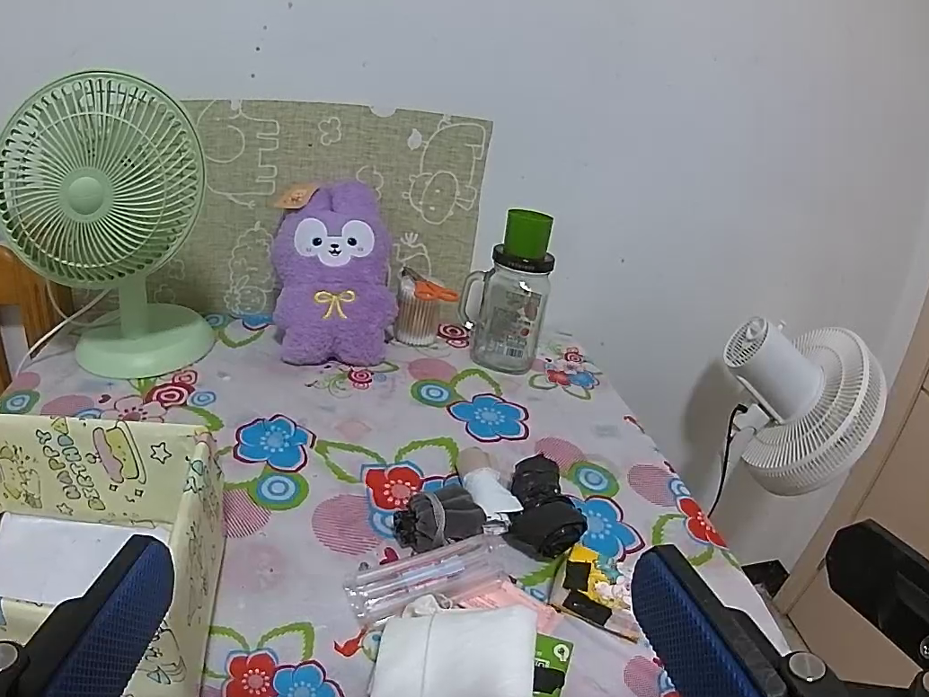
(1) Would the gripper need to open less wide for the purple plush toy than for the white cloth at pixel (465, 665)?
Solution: No
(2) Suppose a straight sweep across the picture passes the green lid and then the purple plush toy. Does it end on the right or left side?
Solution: Left
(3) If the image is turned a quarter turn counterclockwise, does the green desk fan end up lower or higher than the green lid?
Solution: Lower
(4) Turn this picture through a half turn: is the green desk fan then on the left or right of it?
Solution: Right
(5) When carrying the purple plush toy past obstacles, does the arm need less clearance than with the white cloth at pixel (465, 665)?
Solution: No
